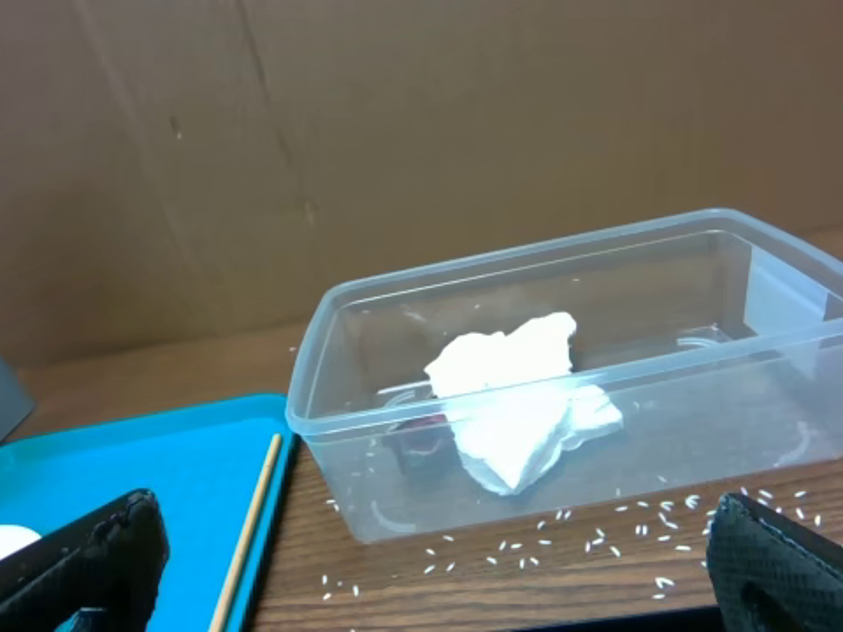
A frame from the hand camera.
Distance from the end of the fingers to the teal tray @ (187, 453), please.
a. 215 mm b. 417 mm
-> b
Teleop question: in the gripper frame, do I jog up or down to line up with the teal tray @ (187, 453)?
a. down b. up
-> a
